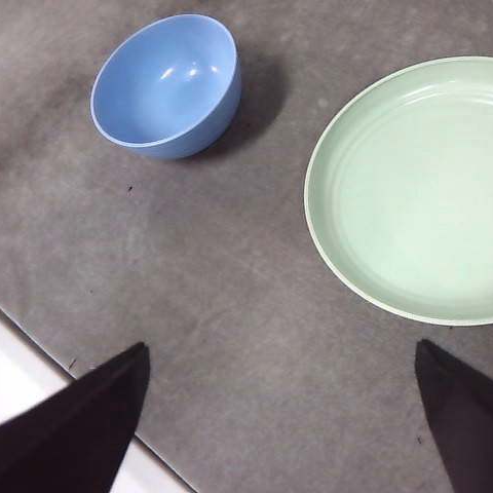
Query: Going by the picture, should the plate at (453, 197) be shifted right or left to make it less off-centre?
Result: Left
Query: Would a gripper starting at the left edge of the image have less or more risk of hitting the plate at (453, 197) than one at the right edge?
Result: Less
